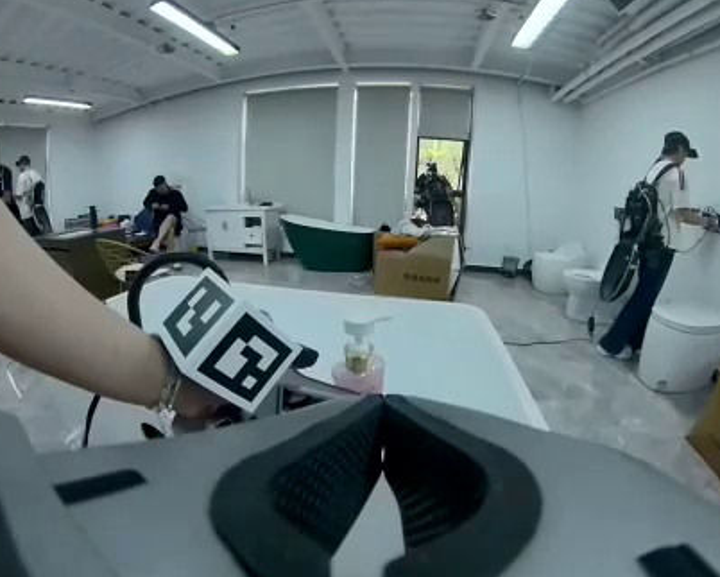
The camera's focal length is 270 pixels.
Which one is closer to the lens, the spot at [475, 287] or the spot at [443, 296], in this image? the spot at [443, 296]
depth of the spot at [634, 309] ~4.3 ft
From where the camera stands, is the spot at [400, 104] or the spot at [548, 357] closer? the spot at [548, 357]
